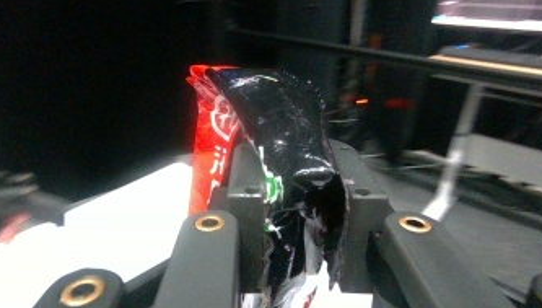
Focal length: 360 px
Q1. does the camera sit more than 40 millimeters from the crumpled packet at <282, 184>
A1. yes

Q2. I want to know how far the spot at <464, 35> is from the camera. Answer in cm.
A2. 149.7 centimeters or so.

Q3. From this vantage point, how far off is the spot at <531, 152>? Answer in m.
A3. 1.527 meters.

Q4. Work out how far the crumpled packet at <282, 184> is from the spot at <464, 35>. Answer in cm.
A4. roughly 170.3 centimeters

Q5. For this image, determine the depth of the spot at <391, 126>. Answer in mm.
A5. 2254 millimeters.

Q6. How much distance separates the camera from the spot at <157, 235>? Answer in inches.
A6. 22.5 inches from the camera.

